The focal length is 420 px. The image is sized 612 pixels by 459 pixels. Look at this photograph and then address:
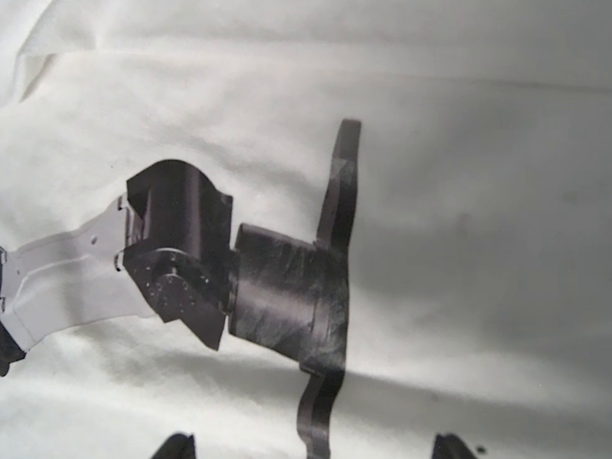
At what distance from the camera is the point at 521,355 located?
0.374 ft

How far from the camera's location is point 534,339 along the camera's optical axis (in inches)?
4.41

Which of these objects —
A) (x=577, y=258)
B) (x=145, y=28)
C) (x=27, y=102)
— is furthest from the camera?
(x=27, y=102)

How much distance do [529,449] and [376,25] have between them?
11.9 cm

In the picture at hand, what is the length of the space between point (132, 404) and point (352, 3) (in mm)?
163

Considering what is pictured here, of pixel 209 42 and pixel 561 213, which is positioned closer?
pixel 561 213

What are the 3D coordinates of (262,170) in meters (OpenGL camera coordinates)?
(-0.014, 0.019, -0.141)

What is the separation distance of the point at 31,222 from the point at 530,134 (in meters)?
0.20

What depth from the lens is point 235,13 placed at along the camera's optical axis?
13.9 centimetres

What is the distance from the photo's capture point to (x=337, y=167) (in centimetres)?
13.0

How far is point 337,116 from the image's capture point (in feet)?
0.42

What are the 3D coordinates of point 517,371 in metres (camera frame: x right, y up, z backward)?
(0.058, -0.036, -0.115)

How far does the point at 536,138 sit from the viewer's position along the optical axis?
107mm

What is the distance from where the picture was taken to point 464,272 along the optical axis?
0.12m

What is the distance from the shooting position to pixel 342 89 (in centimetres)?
12.7

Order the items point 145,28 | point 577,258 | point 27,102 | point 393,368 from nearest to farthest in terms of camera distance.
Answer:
point 577,258 < point 393,368 < point 145,28 < point 27,102

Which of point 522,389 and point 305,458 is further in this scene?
point 305,458

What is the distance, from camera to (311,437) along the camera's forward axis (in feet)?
0.47

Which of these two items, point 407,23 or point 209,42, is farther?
point 209,42

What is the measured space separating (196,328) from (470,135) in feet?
0.37

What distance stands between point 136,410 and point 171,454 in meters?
0.10

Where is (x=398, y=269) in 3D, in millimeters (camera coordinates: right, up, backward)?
(27, -11, -125)
